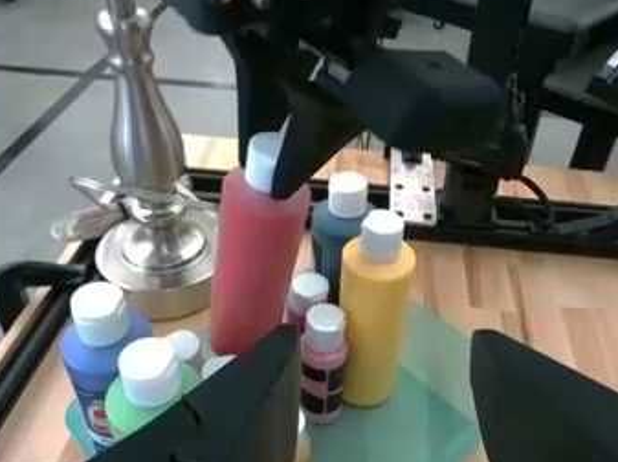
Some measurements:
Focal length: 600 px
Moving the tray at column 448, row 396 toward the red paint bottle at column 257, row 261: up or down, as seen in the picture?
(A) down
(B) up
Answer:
B
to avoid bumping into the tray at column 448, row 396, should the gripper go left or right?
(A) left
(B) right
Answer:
A
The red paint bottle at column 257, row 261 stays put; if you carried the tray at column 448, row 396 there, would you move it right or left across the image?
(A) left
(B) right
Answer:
A
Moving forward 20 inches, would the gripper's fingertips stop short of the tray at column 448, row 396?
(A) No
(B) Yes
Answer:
A
